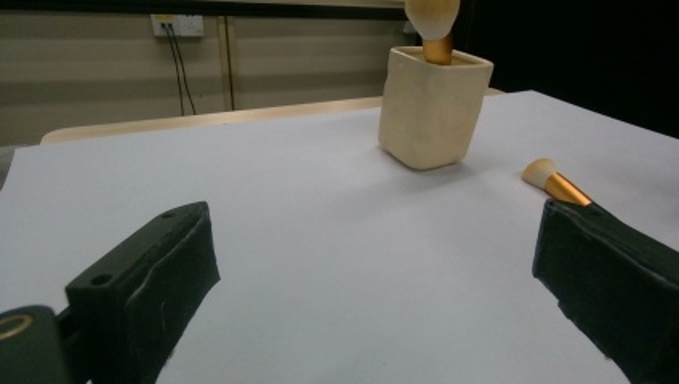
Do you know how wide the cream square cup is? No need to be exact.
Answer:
roughly 9cm
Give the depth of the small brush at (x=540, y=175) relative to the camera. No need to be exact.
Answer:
roughly 35cm
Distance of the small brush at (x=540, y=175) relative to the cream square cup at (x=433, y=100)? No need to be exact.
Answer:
roughly 14cm
